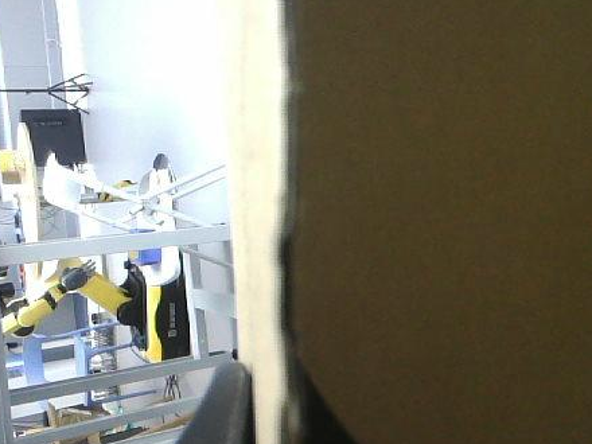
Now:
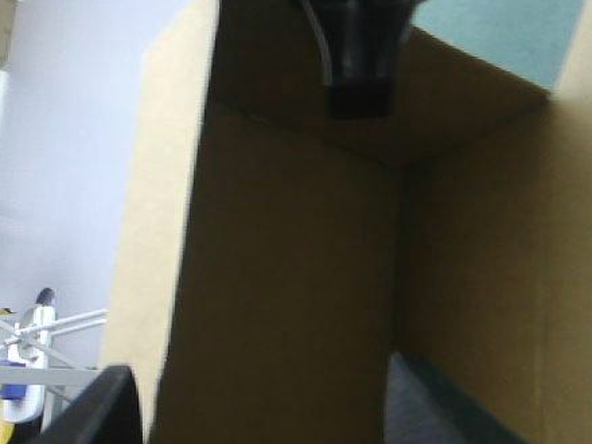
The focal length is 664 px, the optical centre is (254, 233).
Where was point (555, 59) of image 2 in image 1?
out of view
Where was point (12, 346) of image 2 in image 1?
[138, 214]
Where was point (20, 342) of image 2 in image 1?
[145, 209]
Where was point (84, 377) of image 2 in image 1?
[213, 233]
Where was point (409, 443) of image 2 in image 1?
on the gripper
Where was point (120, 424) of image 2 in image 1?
on the gripper
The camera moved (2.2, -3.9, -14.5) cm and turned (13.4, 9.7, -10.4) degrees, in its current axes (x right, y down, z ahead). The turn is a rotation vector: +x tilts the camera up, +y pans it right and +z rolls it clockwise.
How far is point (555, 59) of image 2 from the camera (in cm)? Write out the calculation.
Same point in image 1: out of view, so can't triangulate
Depth ≈ 34.3 cm
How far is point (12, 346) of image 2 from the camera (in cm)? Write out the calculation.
Same point in image 1: (138, 214)
Lens distortion: small
Without the rotation = (138, 214) rotated by (-13.4, -9.7, 10.4) degrees = (6, 341)
Disparity in x = 6 − 12 = -6 px, too small to triangulate
Depth ≈ 268.8 cm
